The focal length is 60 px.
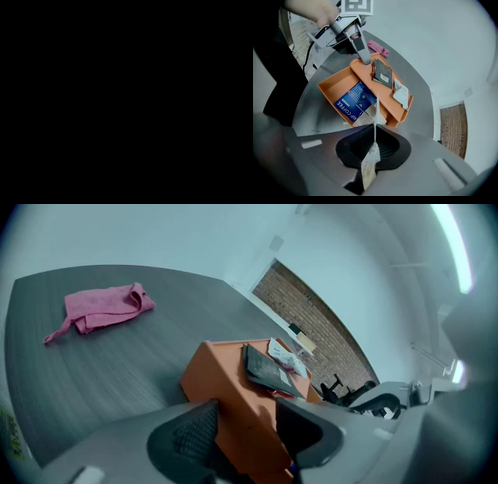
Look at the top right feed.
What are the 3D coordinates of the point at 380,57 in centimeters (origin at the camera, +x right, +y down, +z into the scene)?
(1.8, -15.9, 21.1)

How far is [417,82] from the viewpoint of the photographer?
0.522 meters

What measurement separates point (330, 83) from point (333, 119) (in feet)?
0.342

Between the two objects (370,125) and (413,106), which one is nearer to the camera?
(370,125)

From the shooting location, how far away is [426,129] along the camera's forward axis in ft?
1.399

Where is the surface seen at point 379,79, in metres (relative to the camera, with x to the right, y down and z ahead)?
(0.012, -0.053, 0.168)

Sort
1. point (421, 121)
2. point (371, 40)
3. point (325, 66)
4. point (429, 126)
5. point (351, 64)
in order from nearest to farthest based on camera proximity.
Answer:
1. point (351, 64)
2. point (325, 66)
3. point (371, 40)
4. point (421, 121)
5. point (429, 126)

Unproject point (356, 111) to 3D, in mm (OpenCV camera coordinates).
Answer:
(-61, 41, 183)

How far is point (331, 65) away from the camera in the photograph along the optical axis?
0.180 m

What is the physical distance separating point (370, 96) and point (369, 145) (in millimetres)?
155

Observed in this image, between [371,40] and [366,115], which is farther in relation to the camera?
[371,40]

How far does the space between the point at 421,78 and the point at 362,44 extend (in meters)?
0.835

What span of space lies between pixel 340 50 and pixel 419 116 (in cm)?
58.1

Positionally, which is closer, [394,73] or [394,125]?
[394,125]

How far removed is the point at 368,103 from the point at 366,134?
0.438 feet

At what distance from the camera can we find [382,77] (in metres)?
0.181

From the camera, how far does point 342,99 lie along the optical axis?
0.167 meters

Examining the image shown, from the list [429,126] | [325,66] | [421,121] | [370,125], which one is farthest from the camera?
[429,126]

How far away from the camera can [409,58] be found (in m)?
0.508

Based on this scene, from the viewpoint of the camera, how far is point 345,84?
0.191m

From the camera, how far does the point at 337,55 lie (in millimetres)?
199

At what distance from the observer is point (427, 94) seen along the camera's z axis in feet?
2.019

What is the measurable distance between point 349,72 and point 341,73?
35 millimetres
